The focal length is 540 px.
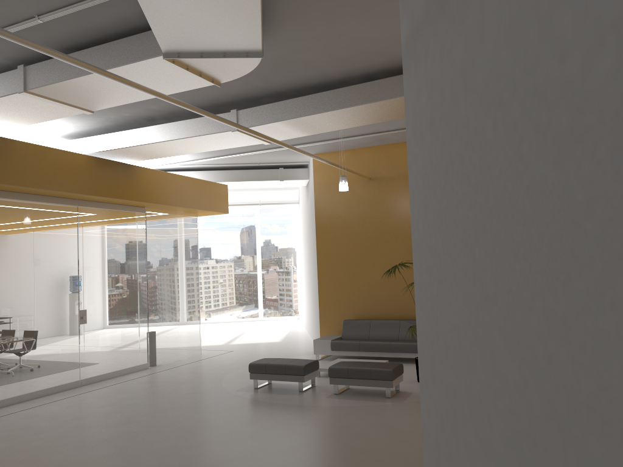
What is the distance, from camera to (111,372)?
33.0 ft

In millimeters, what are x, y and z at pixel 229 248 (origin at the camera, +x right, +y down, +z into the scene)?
(-3076, 556, 20134)

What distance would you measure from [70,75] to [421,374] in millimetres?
4909

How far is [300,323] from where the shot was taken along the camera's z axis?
18.5 metres

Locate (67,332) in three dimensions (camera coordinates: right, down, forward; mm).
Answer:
(-4176, 1705, 9247)

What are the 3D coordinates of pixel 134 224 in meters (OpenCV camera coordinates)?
(-3.56, -0.19, 10.85)

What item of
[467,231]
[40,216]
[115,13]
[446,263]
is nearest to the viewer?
[467,231]

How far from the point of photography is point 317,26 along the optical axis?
19.1 feet

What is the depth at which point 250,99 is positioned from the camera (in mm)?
8229

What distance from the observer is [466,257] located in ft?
10.2

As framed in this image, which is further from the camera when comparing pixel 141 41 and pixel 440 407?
pixel 141 41

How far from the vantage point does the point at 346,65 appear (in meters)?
7.02

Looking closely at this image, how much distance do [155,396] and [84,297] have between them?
2.46 meters

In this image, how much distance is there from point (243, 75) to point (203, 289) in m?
14.7

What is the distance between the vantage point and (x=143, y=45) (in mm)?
5572

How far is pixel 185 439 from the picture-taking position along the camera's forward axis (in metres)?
6.16

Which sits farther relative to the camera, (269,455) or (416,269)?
(269,455)

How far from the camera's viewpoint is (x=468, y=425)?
3.17 m

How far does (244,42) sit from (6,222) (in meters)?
5.40

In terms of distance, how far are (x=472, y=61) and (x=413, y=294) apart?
28.7ft

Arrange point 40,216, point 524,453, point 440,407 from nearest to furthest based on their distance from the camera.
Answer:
point 524,453 → point 440,407 → point 40,216

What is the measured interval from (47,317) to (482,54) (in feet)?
27.5

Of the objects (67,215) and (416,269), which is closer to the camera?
(416,269)
